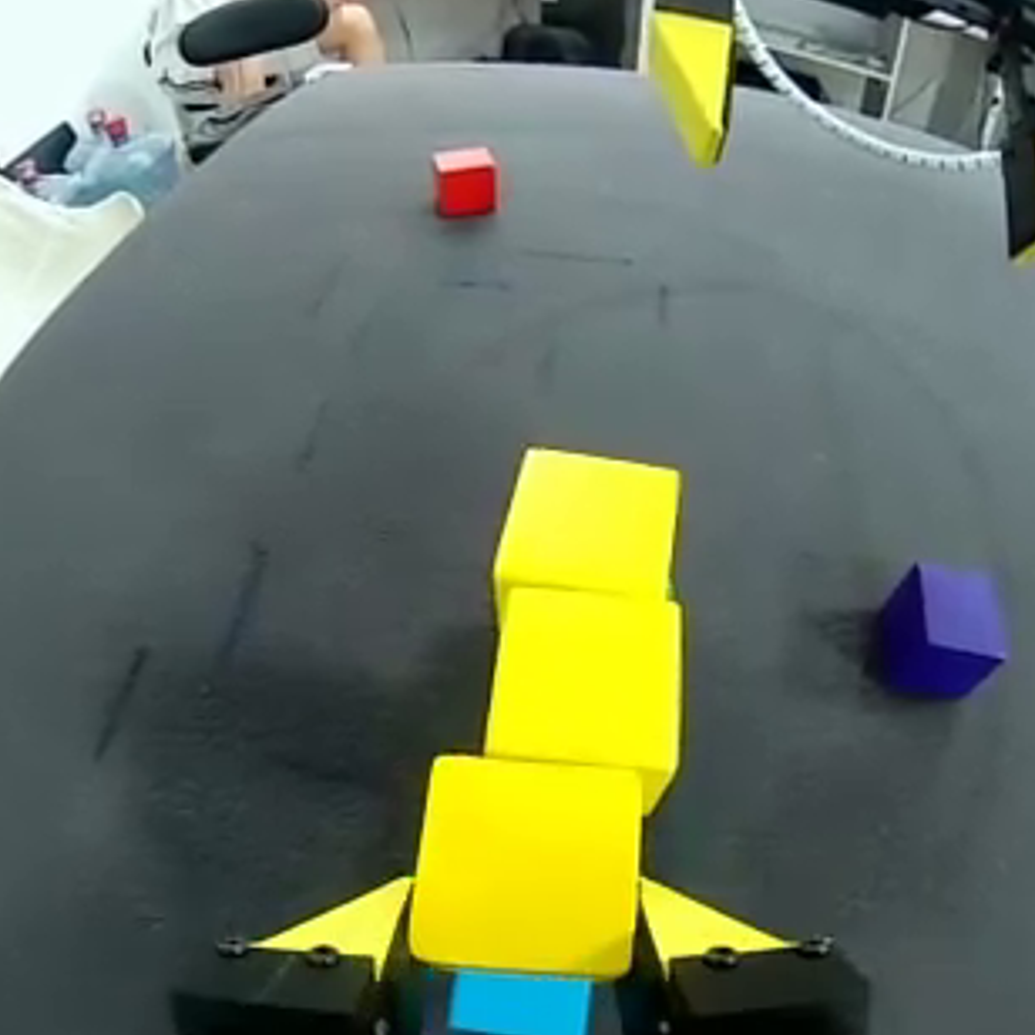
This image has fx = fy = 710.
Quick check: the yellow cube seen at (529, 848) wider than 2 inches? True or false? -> False
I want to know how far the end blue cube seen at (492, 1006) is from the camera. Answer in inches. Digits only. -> 5.5
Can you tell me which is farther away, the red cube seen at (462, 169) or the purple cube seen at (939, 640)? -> red cube
